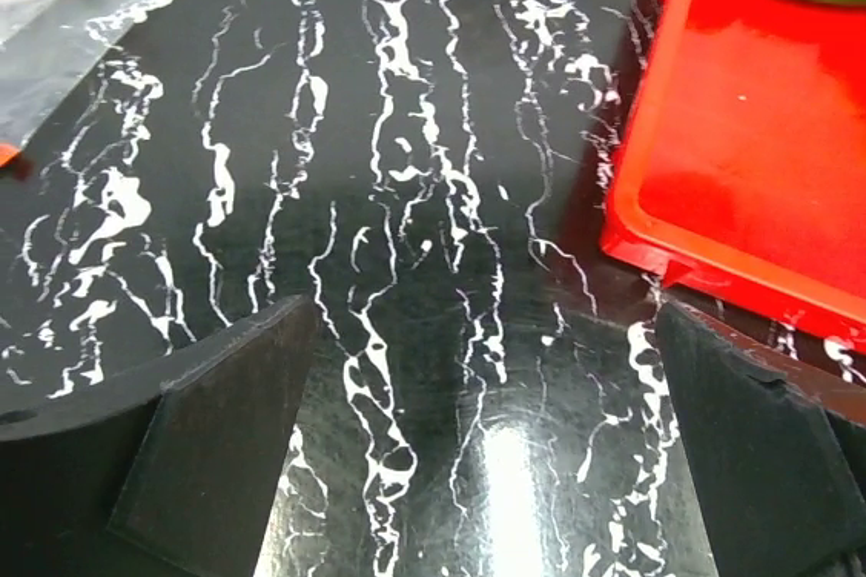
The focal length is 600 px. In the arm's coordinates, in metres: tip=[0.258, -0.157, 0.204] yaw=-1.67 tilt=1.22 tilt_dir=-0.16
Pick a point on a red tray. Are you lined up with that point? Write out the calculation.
Red tray: pixel (783, 187)
Spot straight below the gripper: (434, 399)
Error right in the image ≈ 0.228 m
Error up in the image ≈ 0.142 m
Image right, in the arm's axes = (cos(yaw), sin(yaw)) = (cos(-1.67), sin(-1.67)) = (-0.099, -0.995)
Image up, in the arm's axes = (-sin(yaw), cos(yaw)) = (0.995, -0.099)
Move = error right × image right + error up × image up = 0.228 × (-0.099, -0.995) + 0.142 × (0.995, -0.099) = (0.119, -0.241) m
New position = tip + move = (0.258, -0.157) + (0.119, -0.241) = (0.377, -0.398) m
Length of the move = √(0.119² + (-0.241)²) = 0.269 m
Lined up (within 0.02 m)? 0.269 ≥ 0.02, so no
